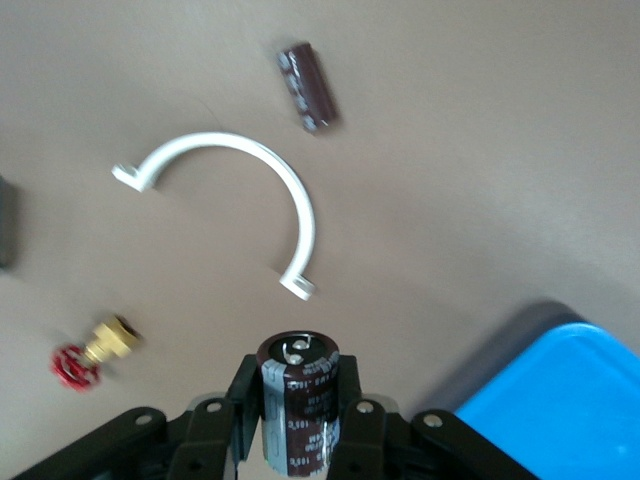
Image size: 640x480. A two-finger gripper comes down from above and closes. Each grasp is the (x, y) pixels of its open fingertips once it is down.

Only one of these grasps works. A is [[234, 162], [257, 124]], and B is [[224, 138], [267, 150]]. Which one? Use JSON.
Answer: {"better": "A", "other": "too_narrow"}

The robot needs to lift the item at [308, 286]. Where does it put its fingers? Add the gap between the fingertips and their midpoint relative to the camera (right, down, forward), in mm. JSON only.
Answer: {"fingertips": [[260, 169], [279, 139]], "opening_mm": 31, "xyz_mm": [-46, -77, 333]}

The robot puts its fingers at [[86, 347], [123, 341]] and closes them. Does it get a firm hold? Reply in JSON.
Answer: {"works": false, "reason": "too_narrow"}

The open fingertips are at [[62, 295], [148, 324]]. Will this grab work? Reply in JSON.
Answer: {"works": false, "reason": "slips"}

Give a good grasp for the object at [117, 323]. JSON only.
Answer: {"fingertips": [[89, 330], [119, 359]]}

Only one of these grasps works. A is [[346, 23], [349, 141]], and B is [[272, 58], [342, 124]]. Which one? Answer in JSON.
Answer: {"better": "B", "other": "slips"}

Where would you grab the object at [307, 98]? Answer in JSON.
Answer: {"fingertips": [[282, 100], [337, 77]]}

